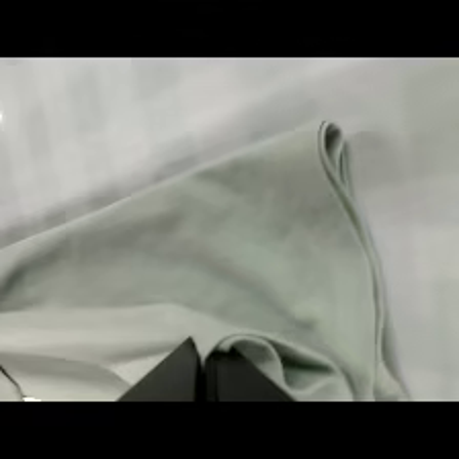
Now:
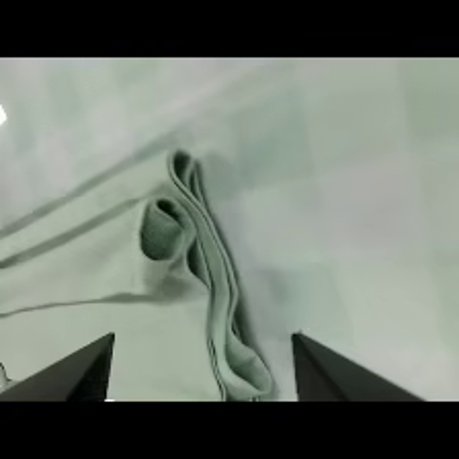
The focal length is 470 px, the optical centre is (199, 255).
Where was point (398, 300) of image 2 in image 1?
out of view
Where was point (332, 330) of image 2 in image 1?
out of view
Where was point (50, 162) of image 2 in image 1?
[107, 149]
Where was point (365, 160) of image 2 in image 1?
out of view
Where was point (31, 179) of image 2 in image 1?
[79, 168]
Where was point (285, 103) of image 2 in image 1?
out of view
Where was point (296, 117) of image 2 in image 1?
out of view
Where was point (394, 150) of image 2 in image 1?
out of view
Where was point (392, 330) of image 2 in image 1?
out of view
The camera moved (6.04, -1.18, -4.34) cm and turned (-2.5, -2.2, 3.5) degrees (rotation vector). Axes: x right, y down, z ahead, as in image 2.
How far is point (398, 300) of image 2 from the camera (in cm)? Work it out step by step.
Same point in image 1: out of view, so can't triangulate
Depth by eye ~ 18.9 cm
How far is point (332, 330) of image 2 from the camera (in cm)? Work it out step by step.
Same point in image 1: out of view, so can't triangulate
Depth by eye ~ 21.5 cm
